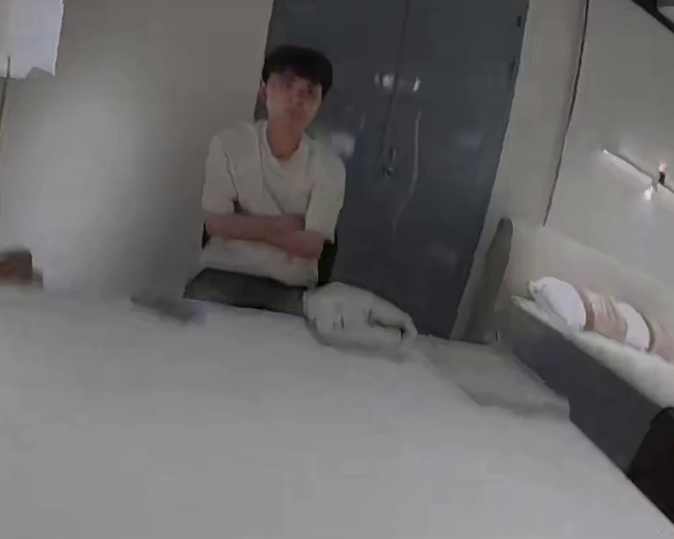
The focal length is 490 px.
Q: Could you check which is nearer to the camera, point (398, 318) or point (265, 36)?
A: point (398, 318)
Q: Camera-to-point (529, 104) range? Measure in meters.
A: 2.9 metres
Q: Work out how much farther point (531, 78) lies from the camera than point (214, 54) does. Measure in meters.
A: 0.5 metres
Q: Given point (86, 451) and point (428, 198), return the one closer to the camera.
A: point (86, 451)
Q: What's the spatial distance between point (529, 104) and point (214, 54)? Measure in meters.
A: 1.8 metres
Q: In three-dimensional space, how far apart are point (428, 198) and point (398, 318)? Measure in meters.
A: 1.9 metres
